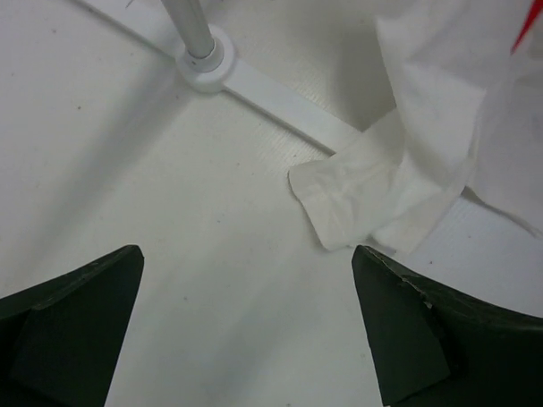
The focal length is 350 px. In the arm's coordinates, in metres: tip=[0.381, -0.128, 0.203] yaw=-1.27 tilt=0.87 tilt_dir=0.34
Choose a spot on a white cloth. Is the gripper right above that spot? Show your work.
White cloth: pixel (464, 127)
Going straight down, the gripper lands at: (264, 228)
Gap right in the picture ≈ 0.151 m
Gap up in the picture ≈ 0.079 m
Picture right, in the arm's axes = (cos(yaw), sin(yaw)) = (cos(-1.27), sin(-1.27)) = (0.296, -0.955)
Picture up, in the arm's axes = (-sin(yaw), cos(yaw)) = (0.955, 0.296)
Move = gap right × picture right + gap up × picture up = 0.151 × (0.296, -0.955) + 0.079 × (0.955, 0.296) = (0.120, -0.121) m
New position = tip + move = (0.381, -0.128) + (0.120, -0.121) = (0.501, -0.249) m
Length of the move = √(0.120² + (-0.121)²) = 0.170 m
Lined up (within 0.02 m)? 0.170 ≥ 0.02, so no
